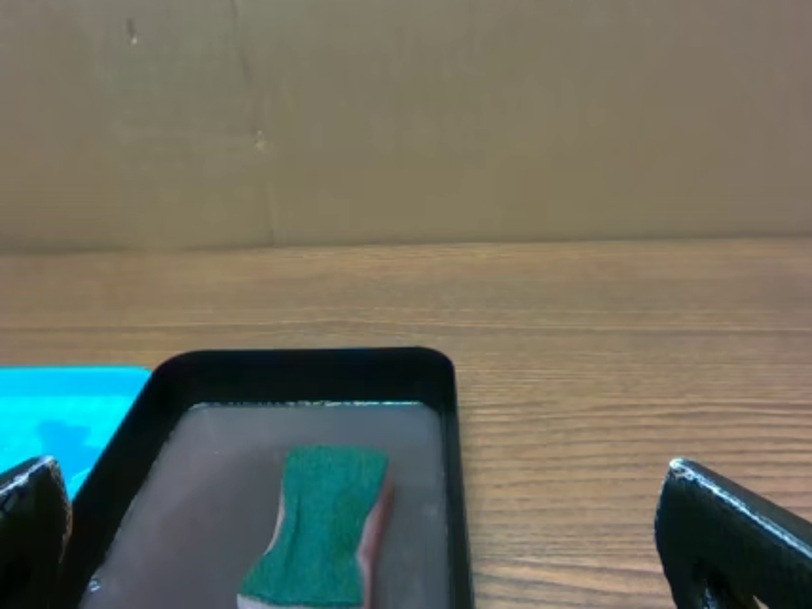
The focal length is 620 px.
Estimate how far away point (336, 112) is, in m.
0.575
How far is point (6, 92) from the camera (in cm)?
60.4
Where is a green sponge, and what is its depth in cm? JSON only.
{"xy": [312, 572], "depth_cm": 26.2}
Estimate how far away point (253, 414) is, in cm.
40.0
